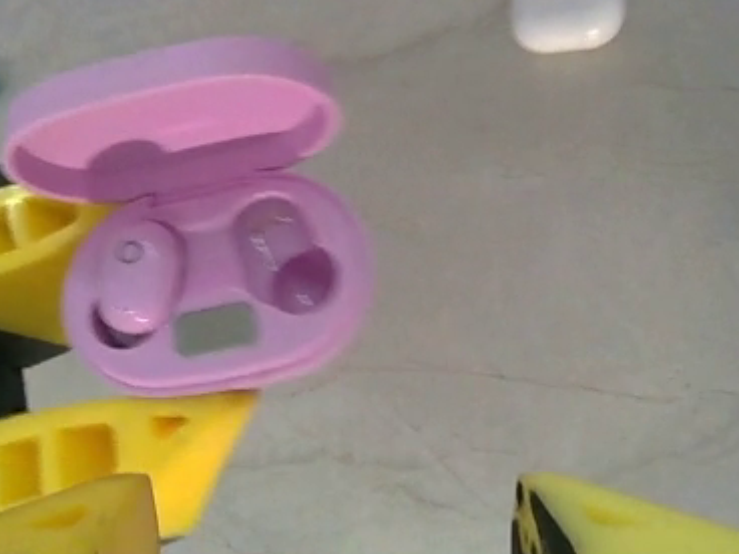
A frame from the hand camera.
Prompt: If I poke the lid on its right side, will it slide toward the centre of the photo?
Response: no

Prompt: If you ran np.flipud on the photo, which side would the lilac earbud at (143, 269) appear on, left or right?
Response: left

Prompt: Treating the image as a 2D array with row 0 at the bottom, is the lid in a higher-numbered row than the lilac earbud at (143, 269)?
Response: yes

